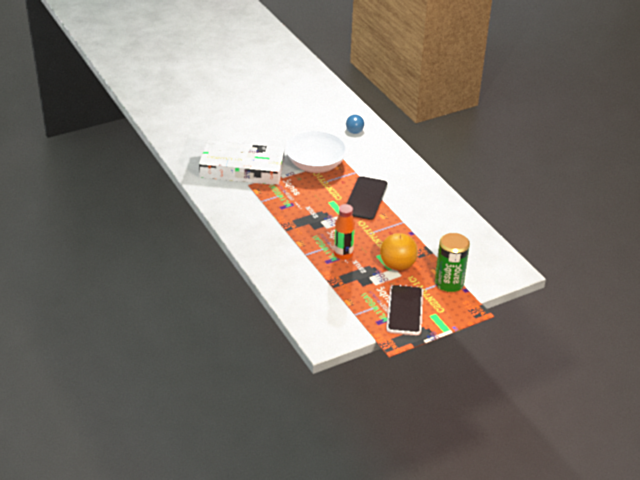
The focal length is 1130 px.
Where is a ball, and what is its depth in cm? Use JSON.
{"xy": [355, 123], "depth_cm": 289.5}
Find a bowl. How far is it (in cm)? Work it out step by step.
Position in the image: (316, 150)
Edges: (287, 151), (346, 151)
Size in the image = 346 − 287 = 59 px
Actual size ≈ 14.6 cm
Depth = focal length × actual size / size in the image = 1130 × 14.6 / 59 = 279.6 cm
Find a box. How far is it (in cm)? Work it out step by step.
Position in the image: (242, 162)
Edges: (201, 158), (282, 166)
Size in the image = √((282 − 201)² + (166 − 158)²) = 81 px
Actual size ≈ 19.7 cm
Depth = focal length × actual size / size in the image = 1130 × 19.7 / 81 = 274.8 cm
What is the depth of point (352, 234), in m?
2.501
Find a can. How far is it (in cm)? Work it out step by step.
Position in the image: (452, 262)
Edges: (447, 291), (456, 233)
Size in the image = √((456 − 447)² + (291 − 233)²) = 59 px
Actual size ≈ 12.9 cm
Depth = focal length × actual size / size in the image = 1130 × 12.9 / 59 = 247.1 cm
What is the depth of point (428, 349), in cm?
321.9
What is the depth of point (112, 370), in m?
3.124
